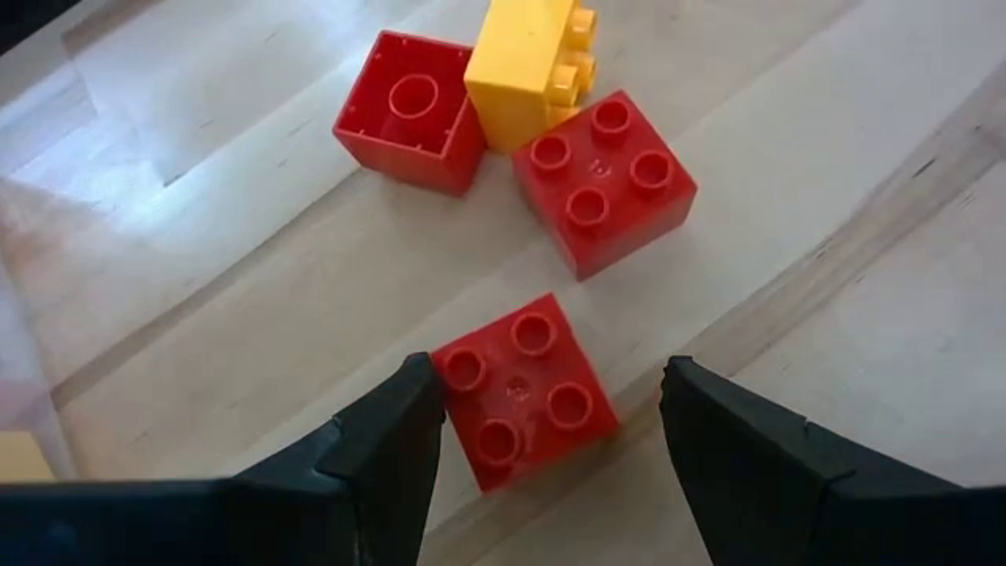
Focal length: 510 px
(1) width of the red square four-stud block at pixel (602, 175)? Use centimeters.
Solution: ~3.2 centimetres
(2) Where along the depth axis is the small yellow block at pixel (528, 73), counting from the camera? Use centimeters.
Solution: ~11.2 centimetres
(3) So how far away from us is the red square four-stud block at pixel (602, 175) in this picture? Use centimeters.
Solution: ~11.6 centimetres
